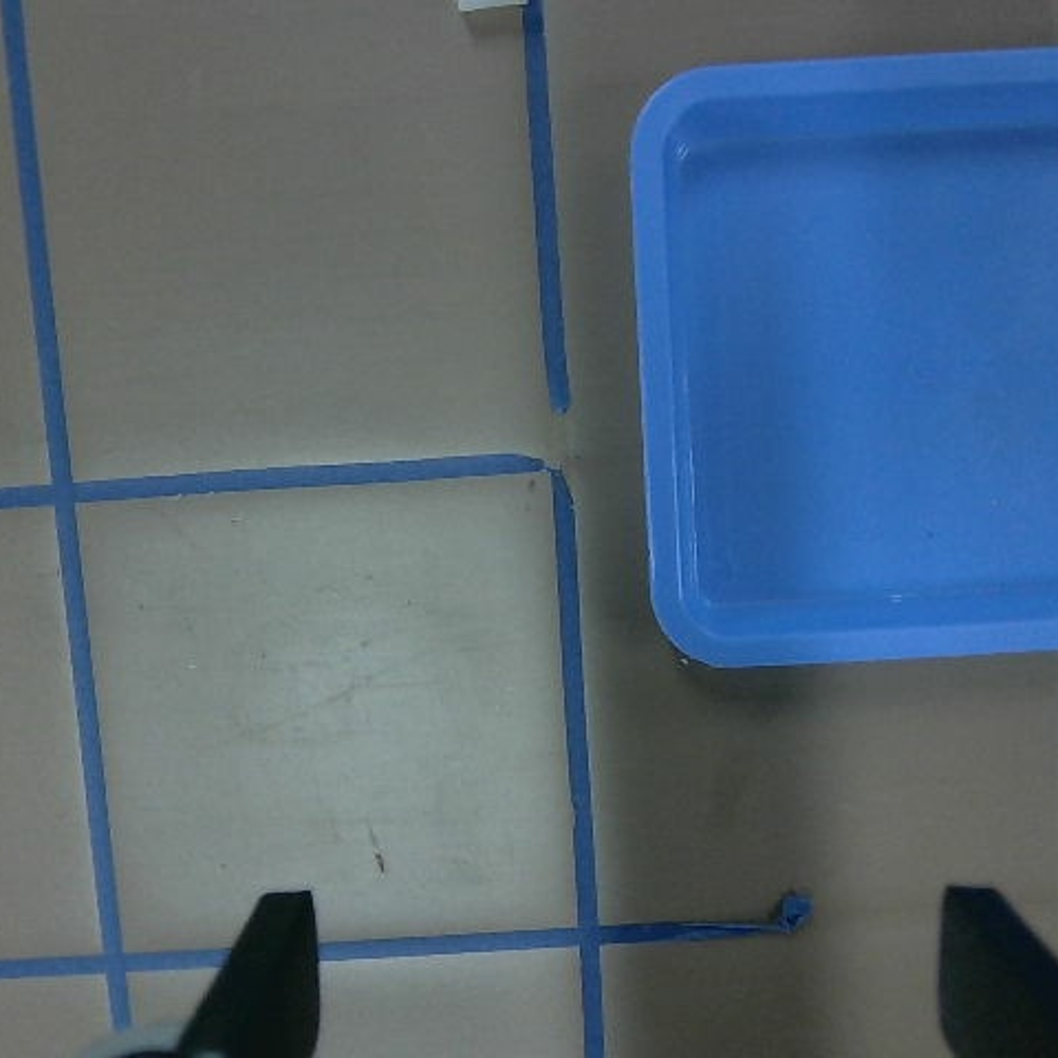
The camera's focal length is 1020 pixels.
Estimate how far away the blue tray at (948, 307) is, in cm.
45.1
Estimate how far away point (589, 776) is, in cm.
50.8
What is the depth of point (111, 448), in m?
0.494
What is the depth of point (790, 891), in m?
0.514
